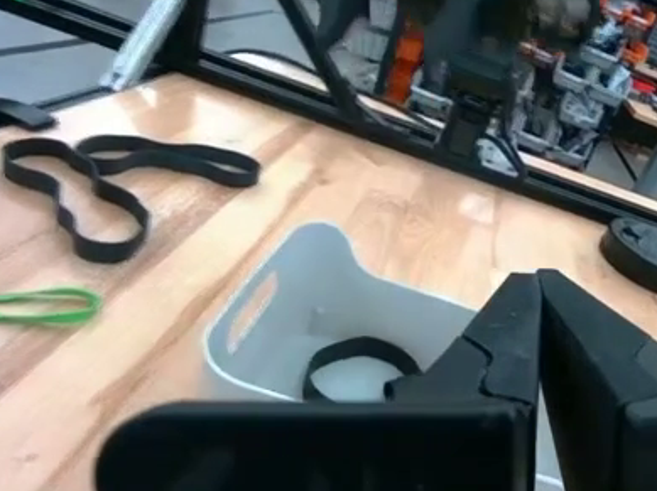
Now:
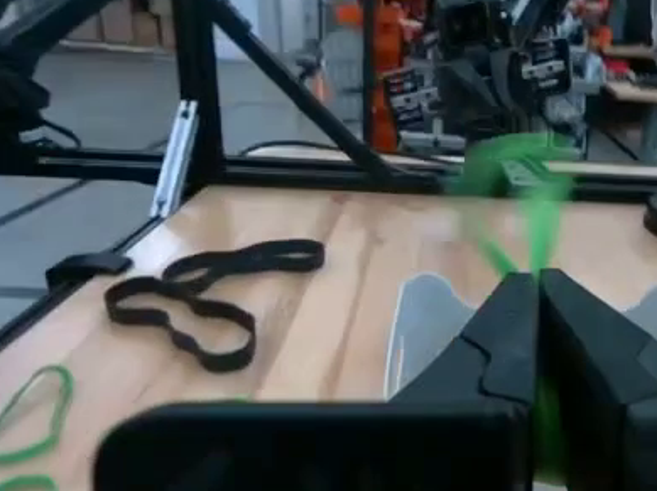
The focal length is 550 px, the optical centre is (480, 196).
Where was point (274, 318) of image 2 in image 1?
[175, 223]
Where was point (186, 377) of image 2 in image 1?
[52, 254]
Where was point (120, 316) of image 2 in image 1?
[12, 172]
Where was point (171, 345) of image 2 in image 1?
[52, 217]
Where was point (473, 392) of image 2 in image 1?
on the gripper
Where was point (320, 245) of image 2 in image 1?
[257, 165]
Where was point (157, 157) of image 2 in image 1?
[135, 30]
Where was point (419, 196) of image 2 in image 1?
[385, 149]
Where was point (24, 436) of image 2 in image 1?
out of view
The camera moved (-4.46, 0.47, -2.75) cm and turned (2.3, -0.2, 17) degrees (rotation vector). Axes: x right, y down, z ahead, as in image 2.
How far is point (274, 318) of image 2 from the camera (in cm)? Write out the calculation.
Match in image 1: (175, 223)
Lens distortion: small
Corrected for the turn = (175, 223) rotated by (-2.3, 0.2, -17) degrees = (200, 333)
Disparity in x = 200 - 274 = -74 px
Pixels from centre = 200 - 480 = -280 px
Depth = (focal length * move right - pixels from centre * move ahead) / disparity = (550 * (-4.46) - (-280) * (-2.75)) / (-74) = (-2453 - 770) / (-74) = -3223 / (-74) = 43.6 cm
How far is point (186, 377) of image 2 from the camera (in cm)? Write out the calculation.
Match in image 1: (52, 254)
Lens distortion: small
Corrected for the turn = (52, 254) rotated by (-2.3, 0.2, -17) degrees = (90, 399)
Disparity in x = 90 - 186 = -96 px
Pixels from centre = 90 - 480 = -390 px
Depth = (focal length * move right - pixels from centre * move ahead) / disparity = (550 * (-4.46) - (-390) * (-2.75)) / (-96) = (-2453 - 1072.5) / (-96) = -3525.5 / (-96) = 36.7 cm
